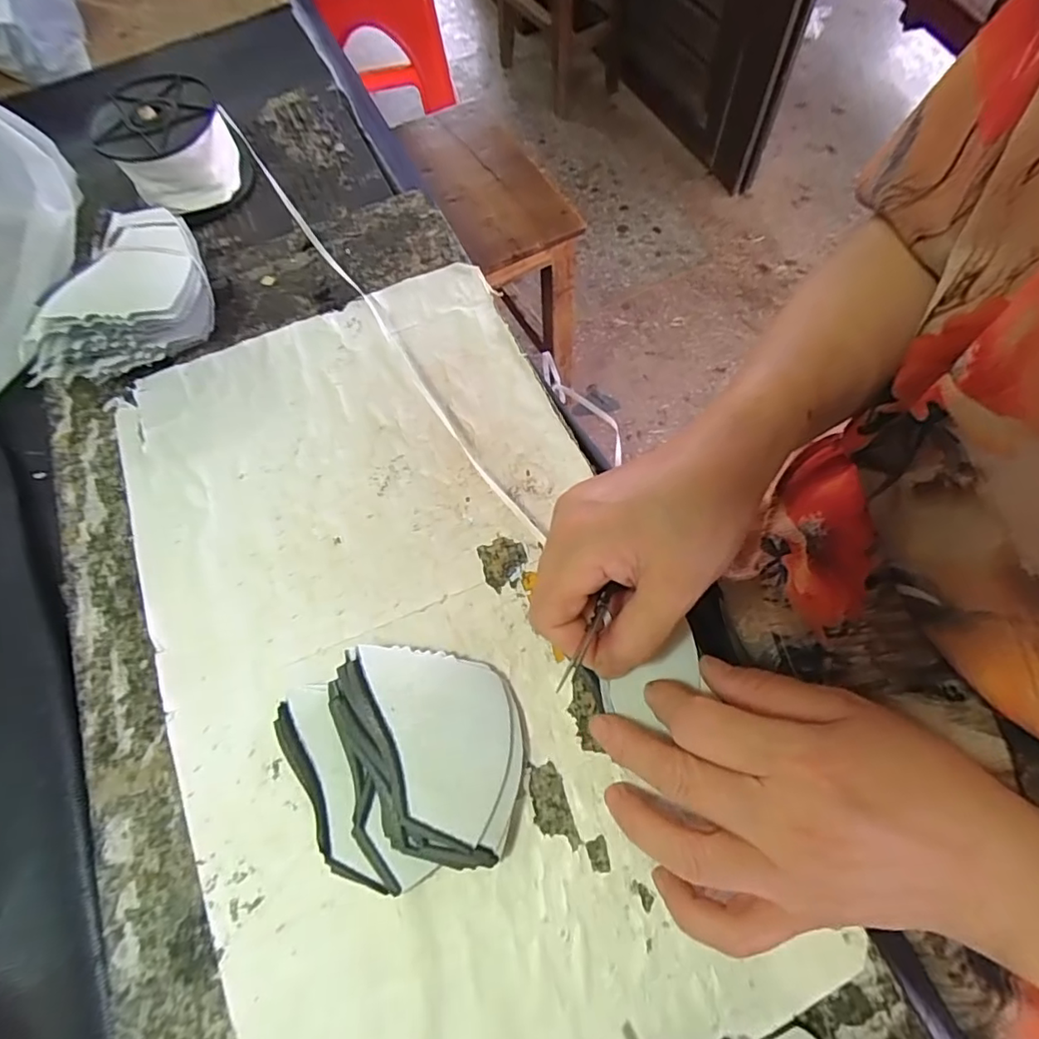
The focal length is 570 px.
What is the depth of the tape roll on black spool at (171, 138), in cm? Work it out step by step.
Edge pixels: (134, 81), (204, 215)
Actual size ≈ 11.6 cm
Size in pixels = √((204 - 134)² + (215 - 81)²) = 151 px
Depth = focal length · actual size / size in pixels = 570 · 11.6 / 151 = 43.8 cm
